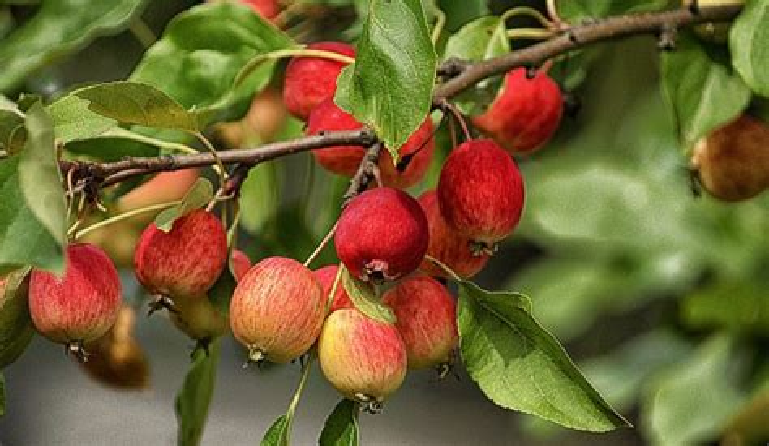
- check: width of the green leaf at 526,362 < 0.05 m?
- yes
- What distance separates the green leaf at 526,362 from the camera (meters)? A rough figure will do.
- 0.74 m
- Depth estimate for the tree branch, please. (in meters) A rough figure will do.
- 0.79 m
